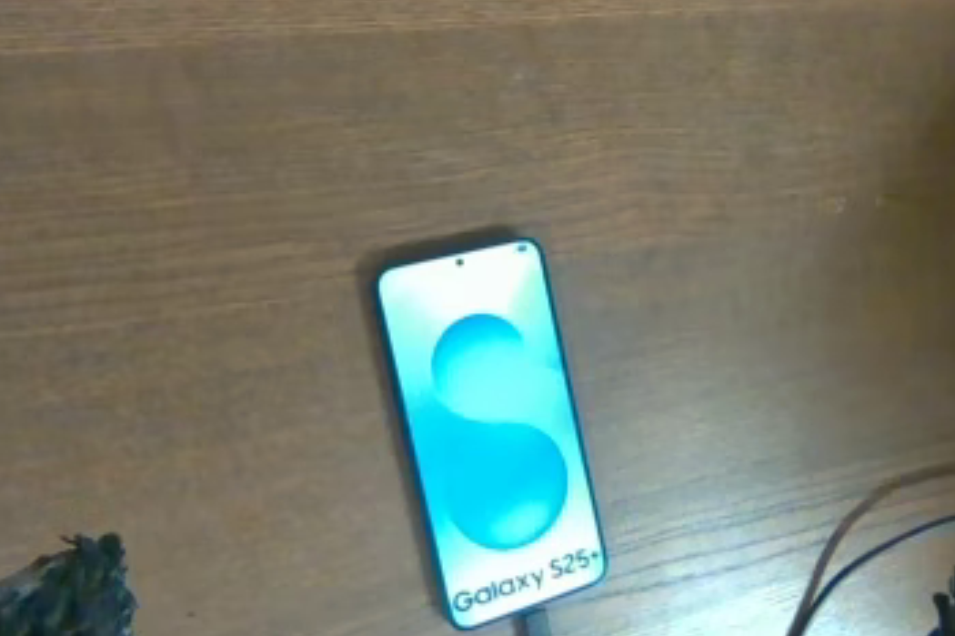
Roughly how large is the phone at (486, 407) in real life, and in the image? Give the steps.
True span ~ 15.6 cm
Endpoints: (454, 255), (530, 607)
Apparent span = sqrt((530 - 454)**2 + (607 - 255)**2) = 360 px
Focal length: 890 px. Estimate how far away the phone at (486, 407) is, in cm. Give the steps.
Depth = focal length * true span / apparent span = 890 * 15.6 / 360 = 38.6 cm
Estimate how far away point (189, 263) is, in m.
0.348
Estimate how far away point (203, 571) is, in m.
0.345
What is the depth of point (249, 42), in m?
0.359
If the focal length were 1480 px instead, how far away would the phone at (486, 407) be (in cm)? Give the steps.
Depth = focal length * true span / apparent span = 1480 * 15.6 / 360 = 64.1 cm
